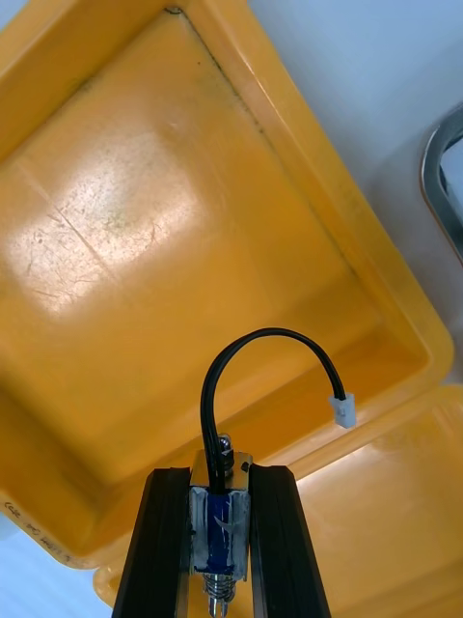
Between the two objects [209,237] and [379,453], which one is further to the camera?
[379,453]

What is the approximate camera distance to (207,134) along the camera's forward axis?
0.852 feet

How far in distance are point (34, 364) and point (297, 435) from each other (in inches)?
8.90

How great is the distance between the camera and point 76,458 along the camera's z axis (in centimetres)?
35.4

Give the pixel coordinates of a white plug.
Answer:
(340, 410)

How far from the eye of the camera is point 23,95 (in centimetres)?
21.8

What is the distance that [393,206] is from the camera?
270 mm

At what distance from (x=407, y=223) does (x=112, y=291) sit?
228 millimetres

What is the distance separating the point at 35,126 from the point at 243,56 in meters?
0.16

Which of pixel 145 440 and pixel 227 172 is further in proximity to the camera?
pixel 145 440

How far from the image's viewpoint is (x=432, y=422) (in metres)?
0.32

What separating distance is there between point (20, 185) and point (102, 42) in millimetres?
116

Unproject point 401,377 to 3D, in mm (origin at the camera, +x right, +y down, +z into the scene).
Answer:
(116, 50, 245)

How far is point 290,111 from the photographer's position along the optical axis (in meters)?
0.19

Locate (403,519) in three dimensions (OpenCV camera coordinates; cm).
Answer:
(17.4, 21.0, 35.9)

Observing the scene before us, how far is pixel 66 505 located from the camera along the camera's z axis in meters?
0.32

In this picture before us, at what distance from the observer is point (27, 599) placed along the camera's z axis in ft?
1.37

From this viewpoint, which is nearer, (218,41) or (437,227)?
(218,41)
